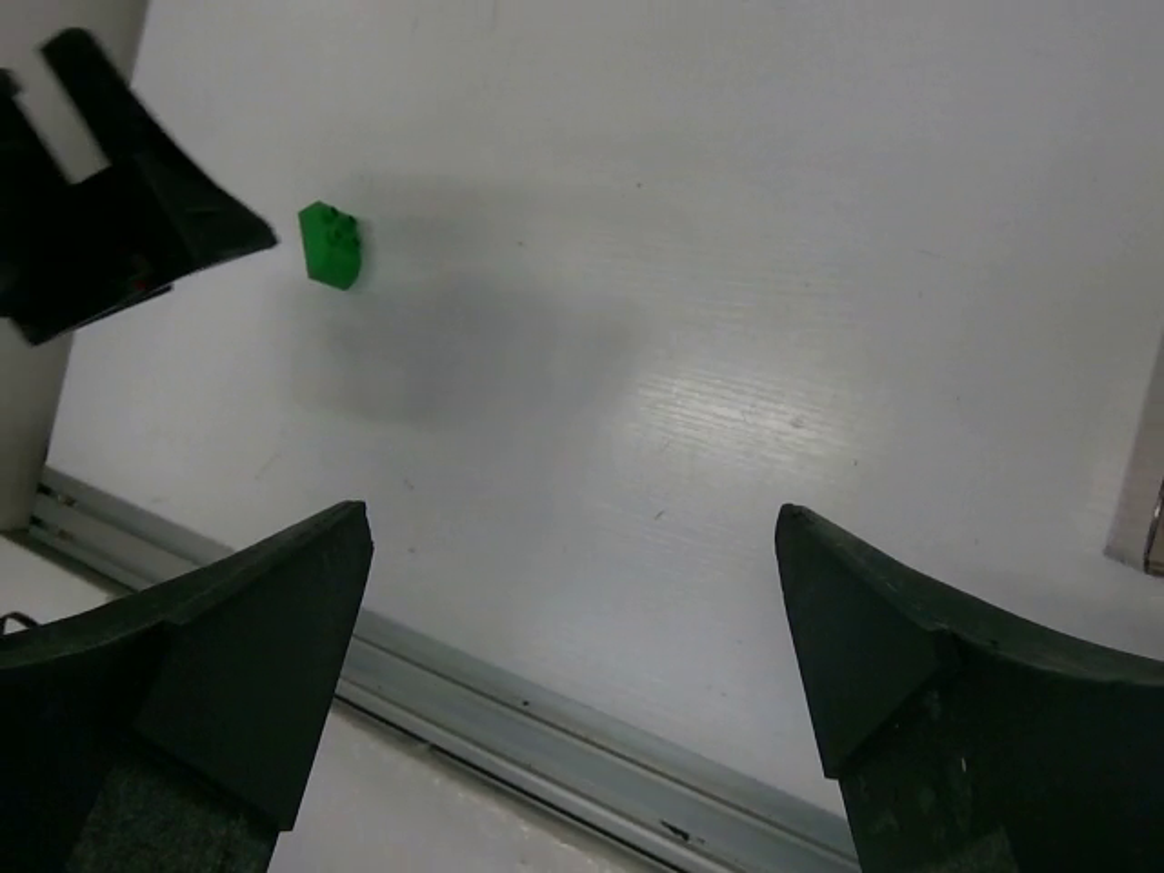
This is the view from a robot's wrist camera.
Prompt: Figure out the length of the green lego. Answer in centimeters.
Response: My estimate is 5.3 cm.

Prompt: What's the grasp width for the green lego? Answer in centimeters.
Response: That'd be about 3.6 cm.

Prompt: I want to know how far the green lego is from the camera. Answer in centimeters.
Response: Depth: 44.9 cm.

